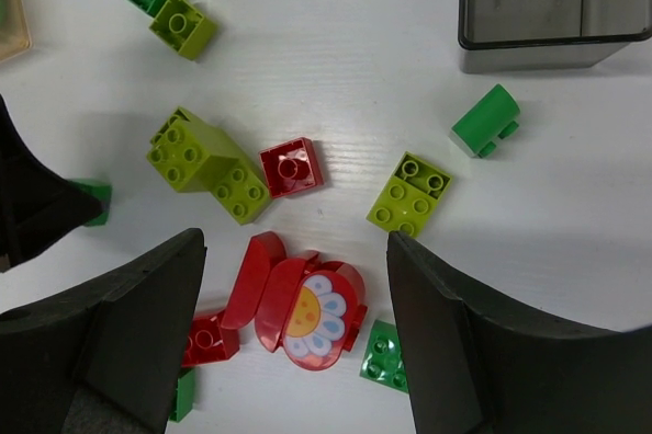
Input: To push the flower seen at (316, 326) toward the green brick seen at (180, 24), which side of the flower seen at (316, 326) does my hand go on, right or left, from the camera's view?
Output: right
Input: Scanning the image left to right, which of the flower seen at (316, 326) or the green brick seen at (180, 24) would the arm reach last?
Output: the flower
